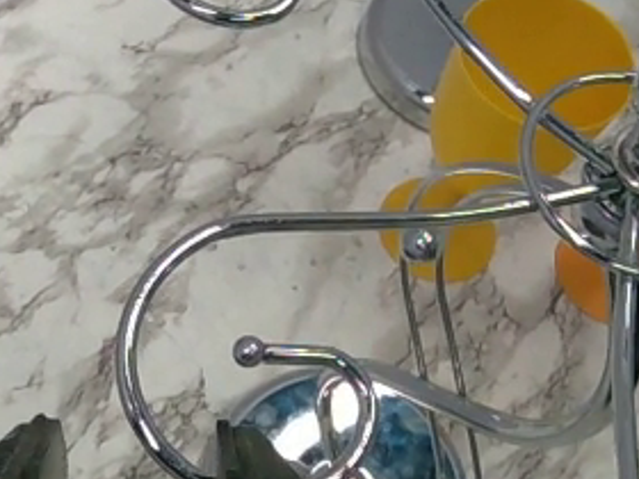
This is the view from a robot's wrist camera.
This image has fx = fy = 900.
If you stretched a string from the spot at pixel (55, 254) straight to the spot at pixel (359, 112), how long would it be? (Unit: millimetres) Close to 226 mm.
If you stretched a string from the spot at pixel (227, 149) straight to the spot at pixel (571, 350), how long would it be? (Unit: millimetres) Close to 246 mm.
If you stretched a string from the spot at pixel (78, 217) straight to the spot at pixel (10, 204), how long would it be? (Unit: millimetres) Close to 43 mm.
Compared with the spot at pixel (571, 350), is the spot at pixel (455, 163) closer to the camera? Answer yes or no. yes
How far is the spot at pixel (227, 149) from me, looking through this camera? (Unit: millimetres) Roughly 586 mm from the viewpoint.
